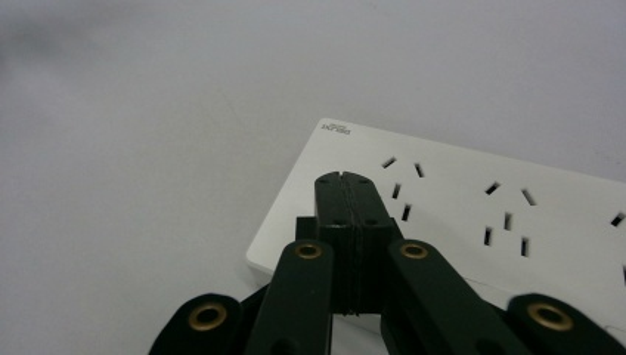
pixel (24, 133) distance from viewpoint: 223 mm.
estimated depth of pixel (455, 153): 146 mm.
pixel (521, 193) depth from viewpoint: 130 mm.
